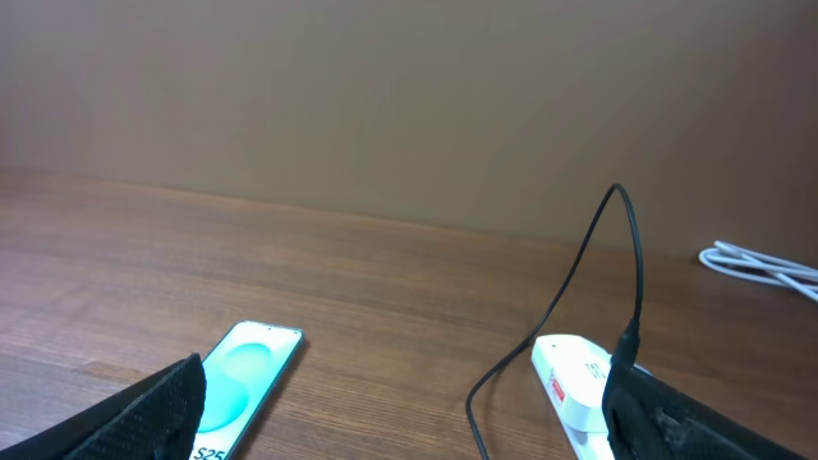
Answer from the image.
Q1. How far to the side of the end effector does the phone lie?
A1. 13.2cm left, more or less.

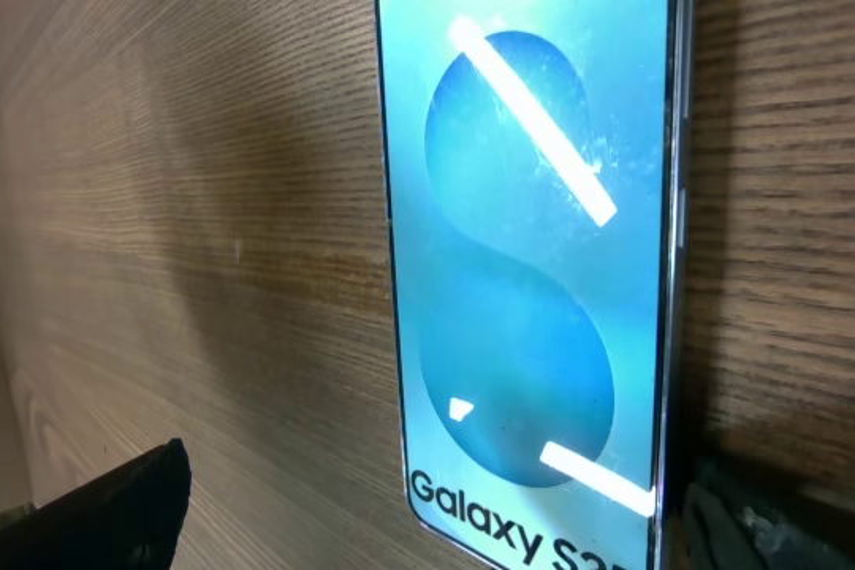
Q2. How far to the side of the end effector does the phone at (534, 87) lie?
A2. 1.8cm right, more or less.

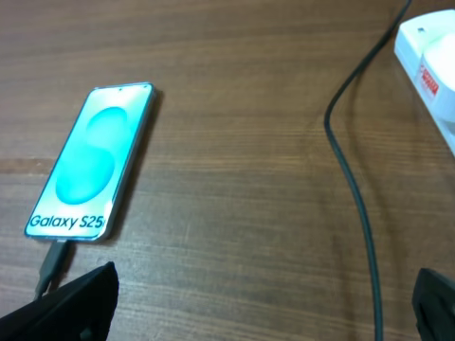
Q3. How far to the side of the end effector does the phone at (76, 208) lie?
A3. 13.8cm left, more or less.

